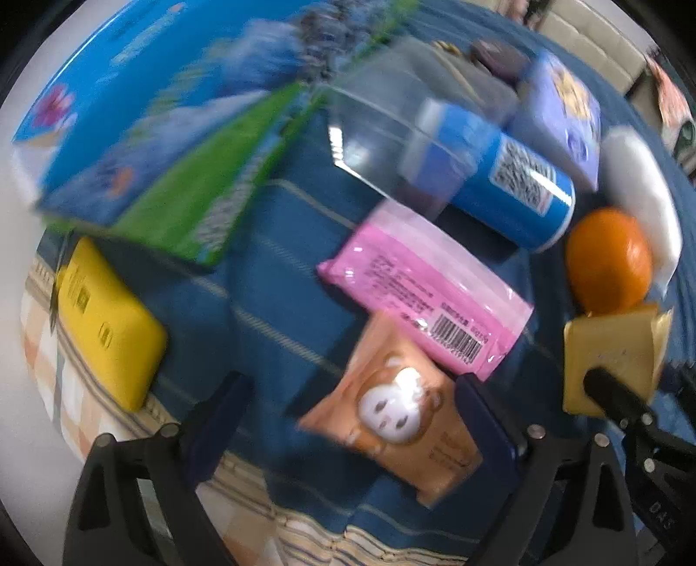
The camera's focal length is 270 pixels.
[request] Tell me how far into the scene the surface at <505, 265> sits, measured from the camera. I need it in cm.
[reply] Looks like 11.3 cm.
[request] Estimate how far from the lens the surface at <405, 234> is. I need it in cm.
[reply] Around 11.0 cm.
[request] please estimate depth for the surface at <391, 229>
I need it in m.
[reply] It's 0.110 m away.
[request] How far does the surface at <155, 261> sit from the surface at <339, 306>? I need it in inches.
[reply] They're about 4.0 in apart.
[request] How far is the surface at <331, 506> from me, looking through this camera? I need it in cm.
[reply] Its depth is about 10.3 cm.
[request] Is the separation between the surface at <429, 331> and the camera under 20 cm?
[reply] Yep.
